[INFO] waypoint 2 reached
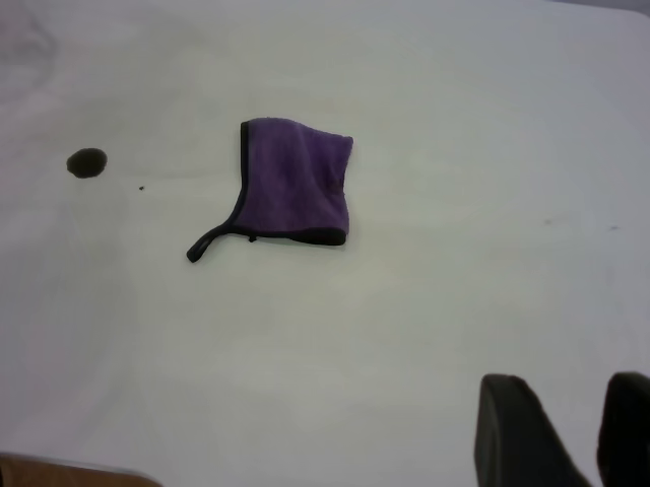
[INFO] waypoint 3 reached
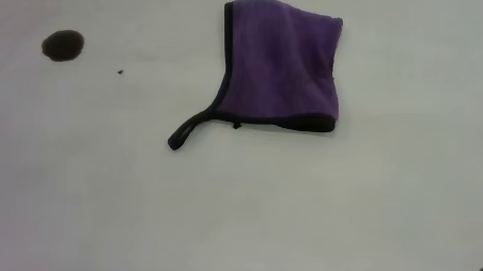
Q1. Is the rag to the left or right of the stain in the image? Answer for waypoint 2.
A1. right

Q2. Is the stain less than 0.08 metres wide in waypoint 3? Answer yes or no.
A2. yes

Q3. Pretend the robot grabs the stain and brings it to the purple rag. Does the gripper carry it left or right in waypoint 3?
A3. right

